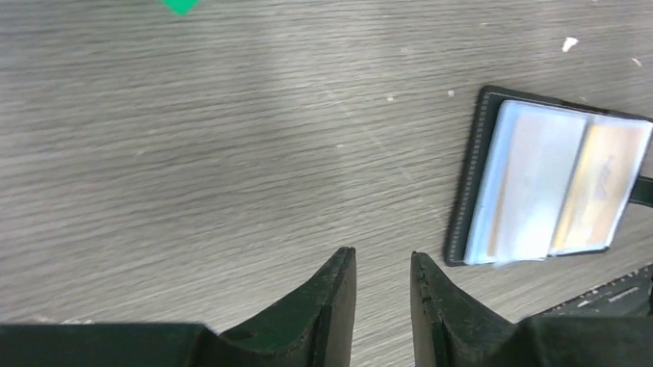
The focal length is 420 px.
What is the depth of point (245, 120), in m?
0.171
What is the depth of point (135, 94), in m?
0.151
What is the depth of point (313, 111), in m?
0.183
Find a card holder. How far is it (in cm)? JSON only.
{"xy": [476, 196], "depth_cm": 23.7}
